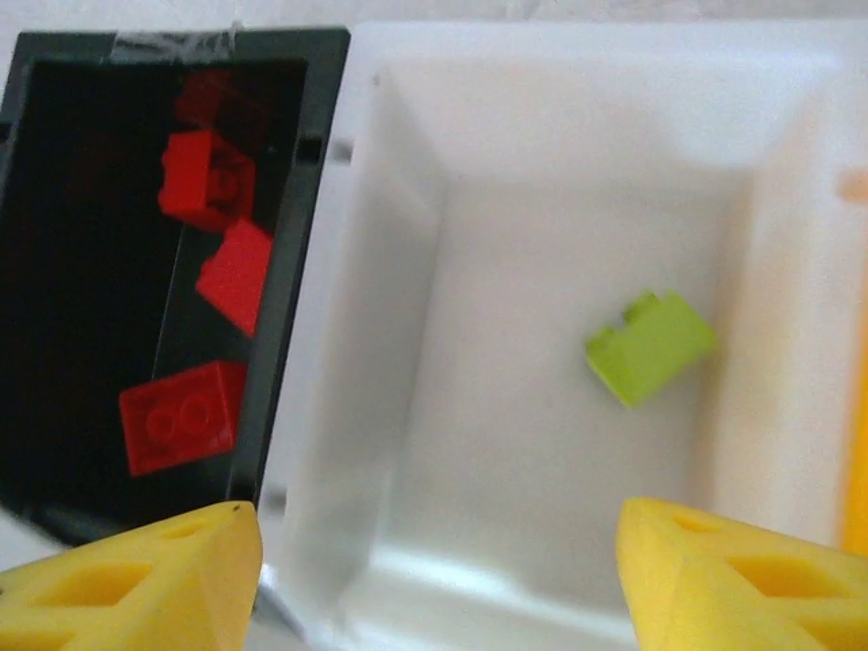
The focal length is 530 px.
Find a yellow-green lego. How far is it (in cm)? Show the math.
Pixel: (661, 338)
Opposite edges: (604, 382), (692, 309)
Size in pixels = √((692 − 604)² + (382 − 309)²) = 114 px
Physical size ≈ 3.2 cm
Distance from the camera = focal length × physical size ÷ size in pixels = 530 × 3.2 ÷ 114 = 14.9 cm
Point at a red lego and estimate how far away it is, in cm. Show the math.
Pixel: (179, 419)
Opposite edges: (176, 374), (198, 457)
Size in pixels = √((198 − 176)² + (457 − 374)²) = 86 px
Physical size ≈ 3.3 cm
Distance from the camera = focal length × physical size ÷ size in pixels = 530 × 3.3 ÷ 86 = 20.3 cm
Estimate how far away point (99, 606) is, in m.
0.06
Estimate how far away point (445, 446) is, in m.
0.20
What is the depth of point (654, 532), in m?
0.08
